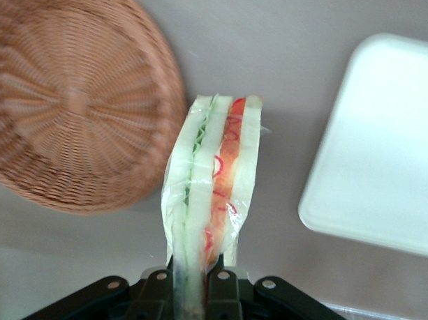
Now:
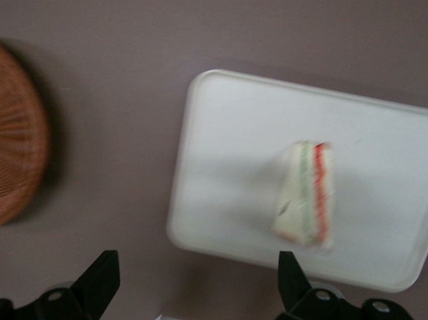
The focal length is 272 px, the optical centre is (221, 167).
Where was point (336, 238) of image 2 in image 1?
out of view
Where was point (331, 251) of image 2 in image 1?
out of view
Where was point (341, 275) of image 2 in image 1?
out of view
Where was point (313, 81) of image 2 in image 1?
out of view
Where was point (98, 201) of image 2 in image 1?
hidden
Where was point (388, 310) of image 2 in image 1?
on the gripper
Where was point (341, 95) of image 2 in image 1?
out of view
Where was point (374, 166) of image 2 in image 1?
out of view
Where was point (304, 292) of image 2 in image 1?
on the gripper
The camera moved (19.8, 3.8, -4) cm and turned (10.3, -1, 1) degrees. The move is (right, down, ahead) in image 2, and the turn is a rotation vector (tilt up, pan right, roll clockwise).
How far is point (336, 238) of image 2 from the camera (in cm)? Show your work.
In image 1: out of view, so can't triangulate
Estimated depth ≈ 40.2 cm
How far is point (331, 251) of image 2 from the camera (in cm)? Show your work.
In image 1: out of view, so can't triangulate
Estimated depth ≈ 40.6 cm
